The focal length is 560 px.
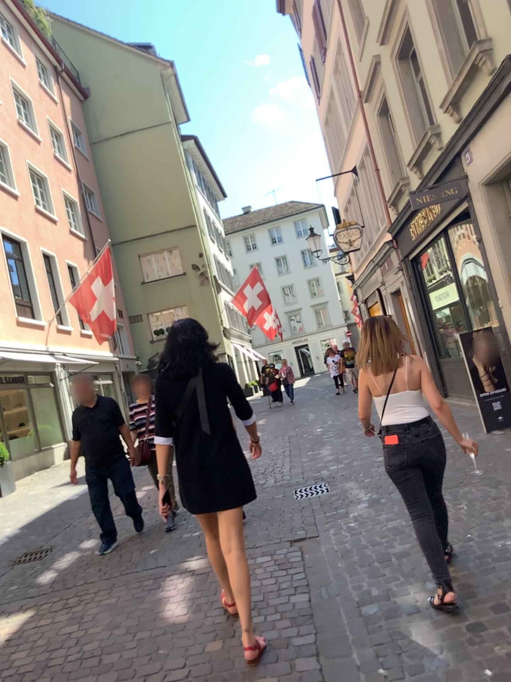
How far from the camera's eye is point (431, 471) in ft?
9.78

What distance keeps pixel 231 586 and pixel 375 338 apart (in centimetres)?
148

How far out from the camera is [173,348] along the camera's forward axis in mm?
2943

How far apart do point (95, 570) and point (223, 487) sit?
8.07 feet

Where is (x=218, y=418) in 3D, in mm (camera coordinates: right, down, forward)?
(-196, 406, 2900)

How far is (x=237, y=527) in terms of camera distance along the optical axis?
2.89 metres

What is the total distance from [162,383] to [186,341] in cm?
27

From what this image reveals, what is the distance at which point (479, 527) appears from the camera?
3768 mm

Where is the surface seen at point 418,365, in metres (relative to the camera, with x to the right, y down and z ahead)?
(0.88, 0.14, 3.07)

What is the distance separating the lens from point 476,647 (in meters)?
2.39

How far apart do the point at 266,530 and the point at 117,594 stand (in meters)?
1.32

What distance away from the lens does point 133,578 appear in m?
4.28

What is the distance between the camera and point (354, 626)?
2.85 metres

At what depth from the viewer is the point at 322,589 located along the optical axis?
338cm

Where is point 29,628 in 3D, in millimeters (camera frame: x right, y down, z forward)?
(-1458, 1857, 3625)

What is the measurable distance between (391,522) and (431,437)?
1570 millimetres

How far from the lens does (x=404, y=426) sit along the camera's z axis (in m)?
3.04
